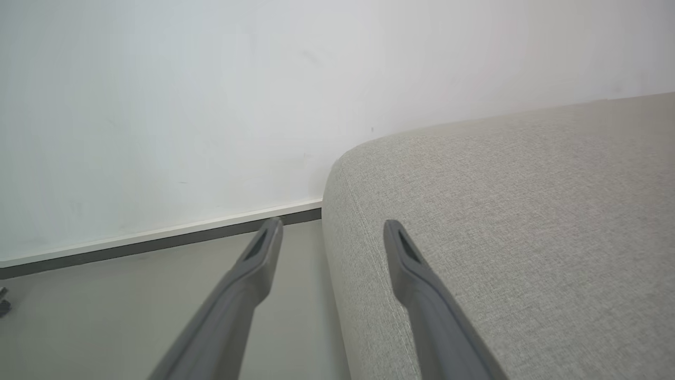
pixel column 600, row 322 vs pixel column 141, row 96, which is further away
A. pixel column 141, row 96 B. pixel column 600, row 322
A. pixel column 141, row 96
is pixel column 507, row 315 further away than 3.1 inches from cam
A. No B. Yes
B. Yes
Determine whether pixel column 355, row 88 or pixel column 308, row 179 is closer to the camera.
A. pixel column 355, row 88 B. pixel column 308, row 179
A. pixel column 355, row 88
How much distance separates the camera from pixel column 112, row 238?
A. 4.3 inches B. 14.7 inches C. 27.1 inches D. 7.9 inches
C. 27.1 inches
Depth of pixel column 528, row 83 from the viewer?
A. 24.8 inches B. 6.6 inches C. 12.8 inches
A. 24.8 inches
